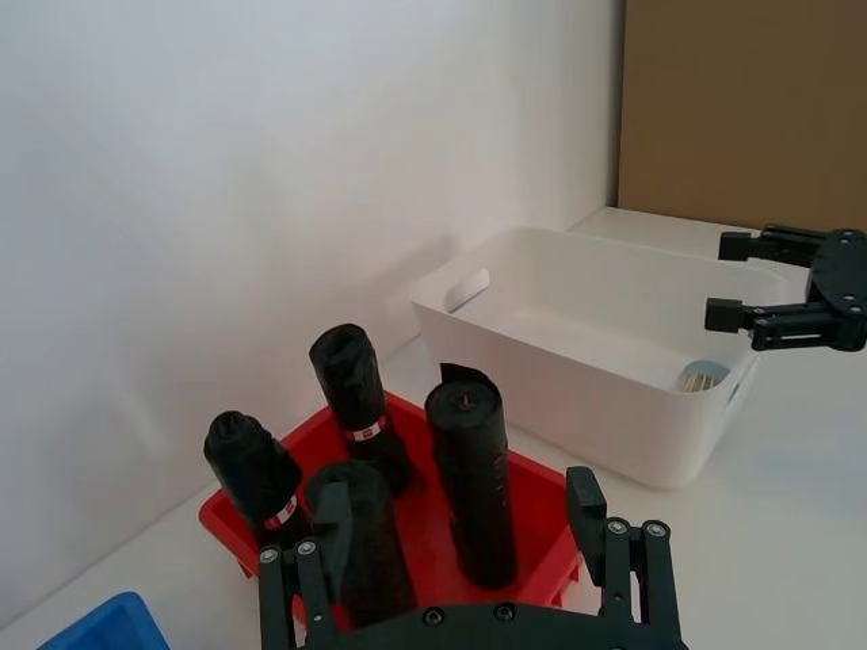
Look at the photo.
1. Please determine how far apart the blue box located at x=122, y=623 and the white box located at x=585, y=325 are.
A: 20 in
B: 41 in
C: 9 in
A
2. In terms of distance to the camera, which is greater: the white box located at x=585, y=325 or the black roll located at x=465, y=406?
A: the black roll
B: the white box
B
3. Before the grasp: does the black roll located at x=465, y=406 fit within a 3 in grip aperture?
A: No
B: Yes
B
